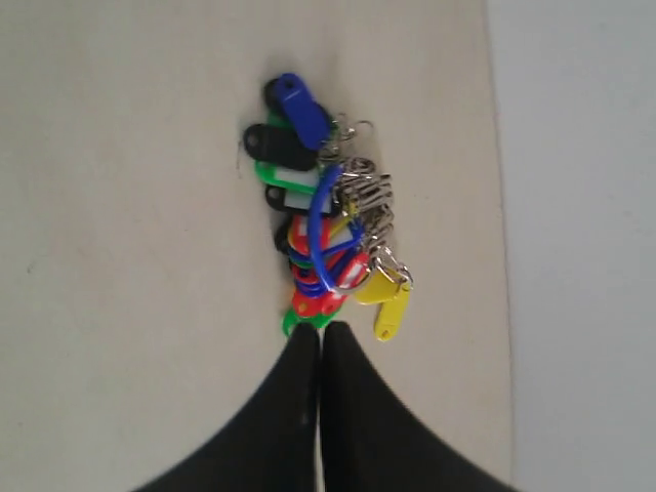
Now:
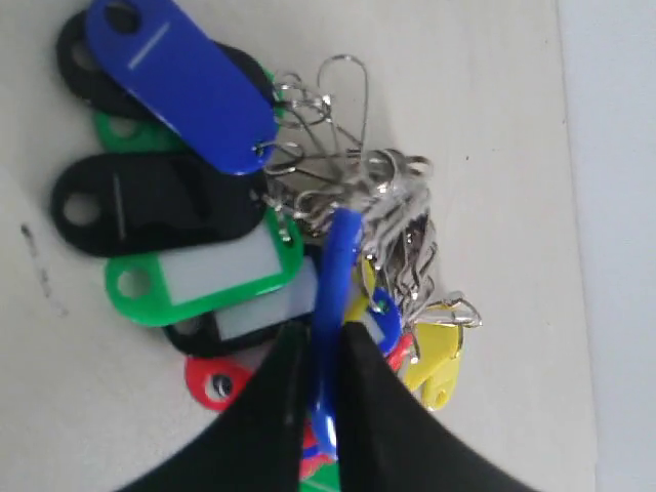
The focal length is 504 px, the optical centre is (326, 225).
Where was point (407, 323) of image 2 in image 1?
[366, 247]
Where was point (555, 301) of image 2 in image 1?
[481, 326]
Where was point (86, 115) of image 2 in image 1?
[267, 111]
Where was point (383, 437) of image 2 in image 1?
on the gripper
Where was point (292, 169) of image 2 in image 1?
[330, 154]
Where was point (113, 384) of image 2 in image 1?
[240, 214]
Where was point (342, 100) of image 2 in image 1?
[360, 142]
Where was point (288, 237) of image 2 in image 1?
[323, 176]
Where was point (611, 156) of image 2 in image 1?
[525, 234]
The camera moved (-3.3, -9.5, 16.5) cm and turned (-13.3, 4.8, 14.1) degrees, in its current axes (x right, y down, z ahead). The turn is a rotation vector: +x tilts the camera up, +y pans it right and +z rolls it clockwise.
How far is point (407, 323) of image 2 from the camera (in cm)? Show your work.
In image 1: (366, 247)
Lens distortion: small
With the camera's turn undone = (366, 247) rotated by (13.3, -4.8, -14.1) degrees = (314, 125)
Parallax in y = 125 − 323 = -198 px
Pixels from centre = 125 − 225 = -100 px
Depth = (focal length × move down − pixels from centre × move ahead) / parallax = (504 × (-9.5) − (-100) × 16.5) / (-198) = (-4788 − (-1650)) / (-198) = -3138 / (-198) = 15.8 cm
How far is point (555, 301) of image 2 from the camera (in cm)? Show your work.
In image 1: (481, 326)
Lens distortion: small
With the camera's turn undone = (481, 326) rotated by (13.3, -4.8, -14.1) degrees = (440, 174)
Parallax in y = 174 − 301 = -127 px
Pixels from centre = 174 − 225 = -51 px
Depth = (focal length × move down − pixels from centre × move ahead) / parallax = (504 × (-9.5) − (-51) × 16.5) / (-127) = (-4788 − (-841.5)) / (-127) = -3946.5 / (-127) = 31.1 cm
